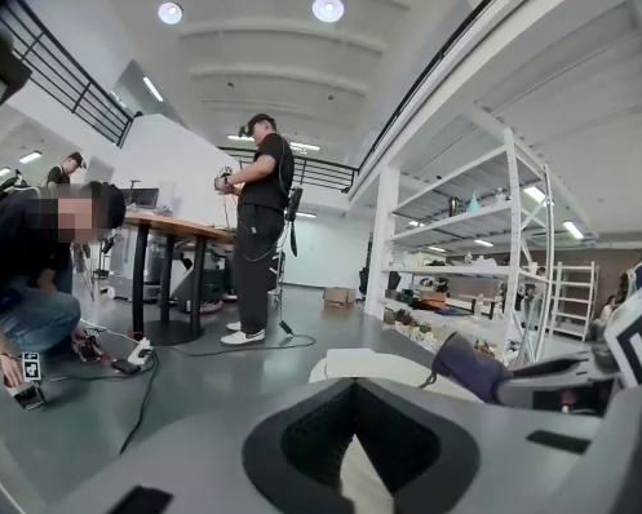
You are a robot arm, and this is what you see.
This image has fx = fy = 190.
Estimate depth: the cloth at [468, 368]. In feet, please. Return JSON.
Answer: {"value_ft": 0.5}
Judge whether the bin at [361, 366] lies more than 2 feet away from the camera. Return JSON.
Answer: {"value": false}
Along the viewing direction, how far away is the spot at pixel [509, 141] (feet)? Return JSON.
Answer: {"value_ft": 2.8}
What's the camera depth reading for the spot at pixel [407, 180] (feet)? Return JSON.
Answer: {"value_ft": 10.8}
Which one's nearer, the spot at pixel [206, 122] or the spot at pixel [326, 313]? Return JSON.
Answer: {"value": "spot at pixel [326, 313]"}
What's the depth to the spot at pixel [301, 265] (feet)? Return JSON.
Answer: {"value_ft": 19.4}
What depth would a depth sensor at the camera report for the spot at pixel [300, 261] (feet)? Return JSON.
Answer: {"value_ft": 19.4}
